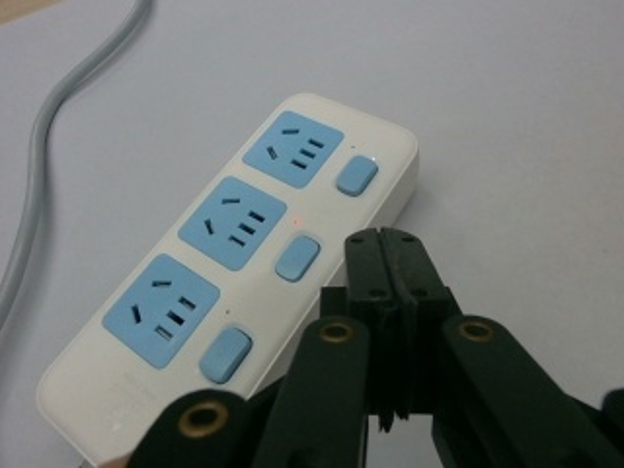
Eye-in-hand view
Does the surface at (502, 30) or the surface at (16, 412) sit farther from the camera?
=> The surface at (502, 30).
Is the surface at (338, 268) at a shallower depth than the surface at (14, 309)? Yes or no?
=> Yes.
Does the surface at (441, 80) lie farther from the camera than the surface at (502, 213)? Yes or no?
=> Yes.
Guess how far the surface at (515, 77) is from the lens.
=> Around 0.222 metres.
